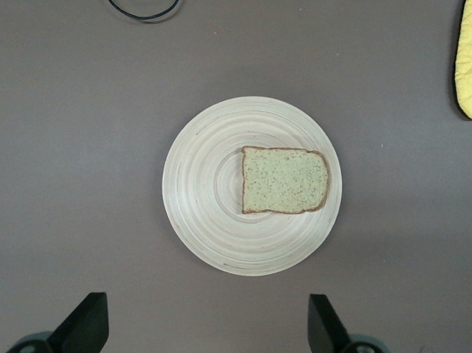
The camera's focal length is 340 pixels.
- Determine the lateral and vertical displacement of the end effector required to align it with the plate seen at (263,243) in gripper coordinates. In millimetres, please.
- 68 millimeters right and 77 millimeters down
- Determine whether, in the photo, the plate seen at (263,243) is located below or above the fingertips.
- above
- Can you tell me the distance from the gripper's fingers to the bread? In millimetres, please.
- 428 millimeters
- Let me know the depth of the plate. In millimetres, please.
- 596 millimeters
